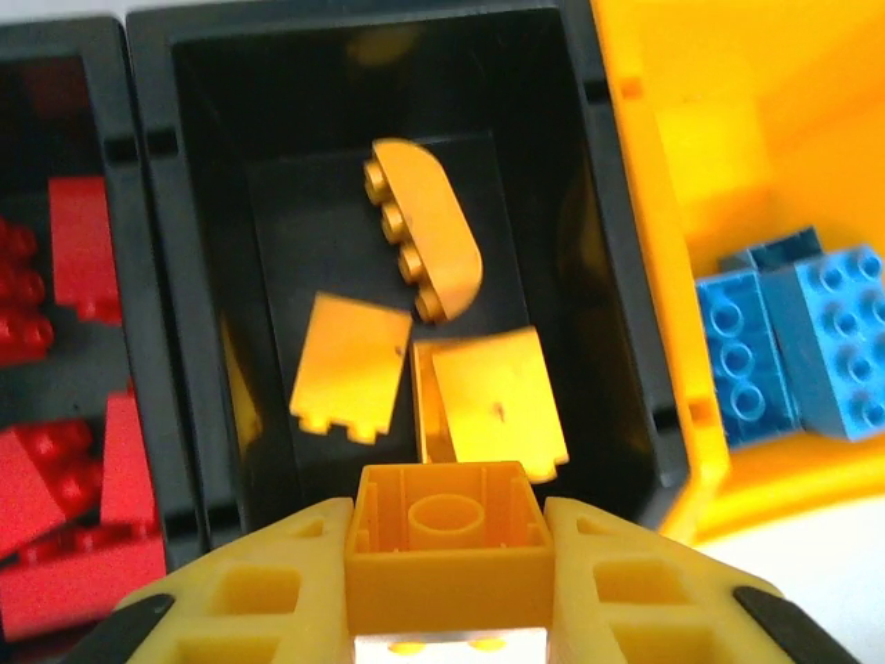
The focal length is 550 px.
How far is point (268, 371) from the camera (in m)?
0.182
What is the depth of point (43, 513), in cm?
15.9
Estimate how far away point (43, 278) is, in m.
0.191
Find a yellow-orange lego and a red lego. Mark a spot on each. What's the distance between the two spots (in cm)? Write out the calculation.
Yellow-orange lego: pixel (422, 217), depth: about 18.1 cm
Red lego: pixel (85, 273), depth: about 16.5 cm
Difference across the image: about 10.5 cm
Depth difference = 18.1 - 16.5 = 1.6 cm
Straight-line distance = sqrt(difference across the image^2 + depth difference^2) = sqrt(10.5^2 + 1.6^2) = 10.6 cm
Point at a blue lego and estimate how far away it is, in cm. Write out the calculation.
Pixel: (824, 300)
Edge pixels: (817, 257), (859, 439)
Size in pixels = sqrt((859 - 817)^2 + (439 - 257)^2) = 187 px
Actual size: about 6.4 cm
Depth = focal length * actual size / size in pixels = 550 * 6.4 / 187 = 18.8 cm
